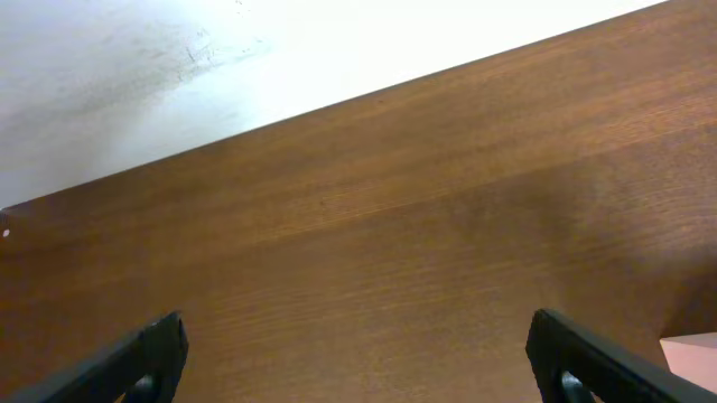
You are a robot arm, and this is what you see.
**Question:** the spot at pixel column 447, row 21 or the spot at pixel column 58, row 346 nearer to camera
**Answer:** spot at pixel column 447, row 21

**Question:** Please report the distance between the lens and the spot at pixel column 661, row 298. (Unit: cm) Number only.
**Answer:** 32.2

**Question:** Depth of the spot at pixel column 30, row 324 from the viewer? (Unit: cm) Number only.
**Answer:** 46.2

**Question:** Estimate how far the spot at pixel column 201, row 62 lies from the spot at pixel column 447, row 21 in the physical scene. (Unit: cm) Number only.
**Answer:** 24.5

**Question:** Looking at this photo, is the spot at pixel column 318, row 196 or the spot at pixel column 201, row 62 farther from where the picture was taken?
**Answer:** spot at pixel column 318, row 196

